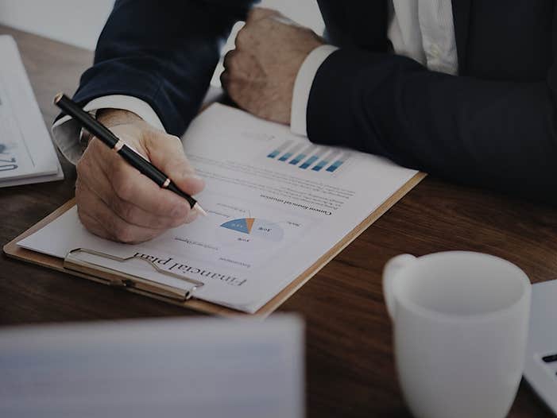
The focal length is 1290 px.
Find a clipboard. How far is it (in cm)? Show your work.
Pixel: (180, 292)
Edges: (5, 254), (425, 175)
Apparent span = sqrt((425 - 5)^2 + (254 - 175)^2) = 427 px
True span: about 31.8 cm
Distance = focal length * true span / apparent span = 1290 * 31.8 / 427 = 96.1 cm
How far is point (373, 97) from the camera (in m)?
1.127
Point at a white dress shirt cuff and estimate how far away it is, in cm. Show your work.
Pixel: (110, 102)
Edges: (54, 140), (147, 103)
Apparent span = sqrt((147 - 54)^2 + (140 - 103)^2) = 100 px
True span: about 8.9 cm
Distance = focal length * true span / apparent span = 1290 * 8.9 / 100 = 114.8 cm
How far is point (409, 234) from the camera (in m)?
1.007
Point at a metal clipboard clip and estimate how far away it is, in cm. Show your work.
Pixel: (129, 278)
Edges: (64, 259), (193, 291)
Apparent span = sqrt((193 - 64)^2 + (291 - 259)^2) = 133 px
True span: about 9.8 cm
Distance = focal length * true span / apparent span = 1290 * 9.8 / 133 = 95.1 cm
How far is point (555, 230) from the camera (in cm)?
100.8
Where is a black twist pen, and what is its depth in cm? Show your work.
Pixel: (121, 147)
Edges: (56, 96), (206, 214)
Apparent span = sqrt((206 - 56)^2 + (214 - 96)^2) = 191 px
True span: about 14.6 cm
Distance = focal length * true span / apparent span = 1290 * 14.6 / 191 = 98.6 cm
